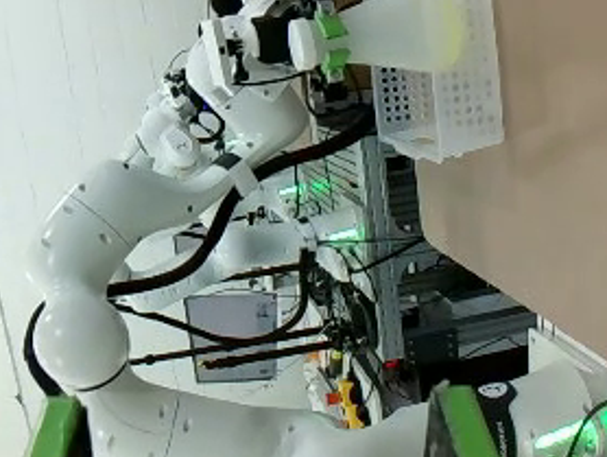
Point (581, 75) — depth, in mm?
roughly 613 mm
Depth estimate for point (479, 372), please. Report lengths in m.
roughly 2.619 m
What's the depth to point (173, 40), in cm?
roughly 422.7 cm
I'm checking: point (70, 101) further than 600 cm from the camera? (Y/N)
N
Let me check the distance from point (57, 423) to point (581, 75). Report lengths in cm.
roughly 57.5 cm
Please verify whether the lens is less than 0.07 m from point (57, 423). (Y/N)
N
